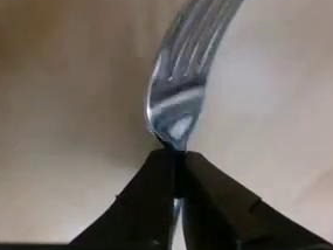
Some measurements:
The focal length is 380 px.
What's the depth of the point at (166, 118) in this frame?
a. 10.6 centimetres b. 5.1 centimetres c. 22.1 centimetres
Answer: a
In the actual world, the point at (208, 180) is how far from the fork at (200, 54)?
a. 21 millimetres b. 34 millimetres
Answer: b
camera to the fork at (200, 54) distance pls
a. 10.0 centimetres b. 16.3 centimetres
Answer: a
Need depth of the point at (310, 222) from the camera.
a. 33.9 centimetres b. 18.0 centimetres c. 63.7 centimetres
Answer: b
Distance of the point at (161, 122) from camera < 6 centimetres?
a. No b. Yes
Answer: a
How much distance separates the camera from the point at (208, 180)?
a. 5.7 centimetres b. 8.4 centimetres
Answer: b
